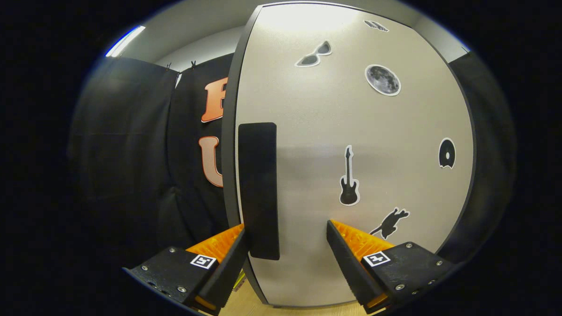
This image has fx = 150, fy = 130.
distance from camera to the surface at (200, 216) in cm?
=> ~63.3 centimetres
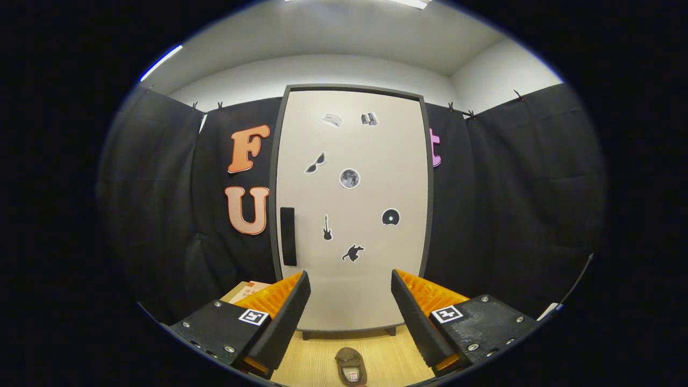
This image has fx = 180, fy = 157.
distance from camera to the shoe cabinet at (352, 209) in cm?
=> ~36.9 centimetres
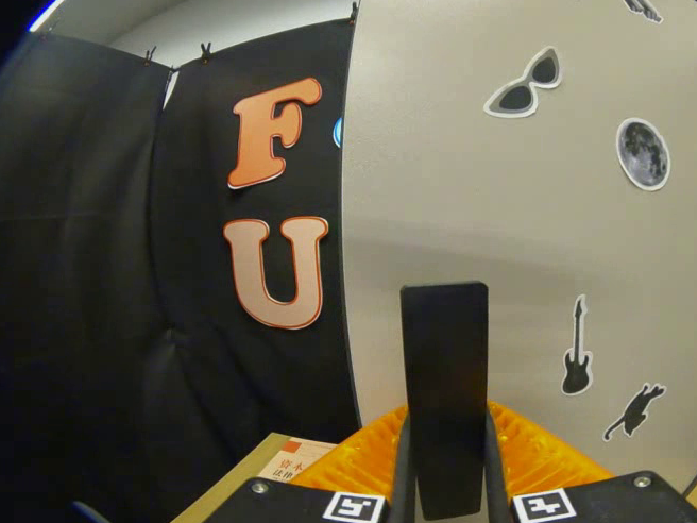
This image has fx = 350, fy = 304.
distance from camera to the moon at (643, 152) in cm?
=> ~14.2 centimetres
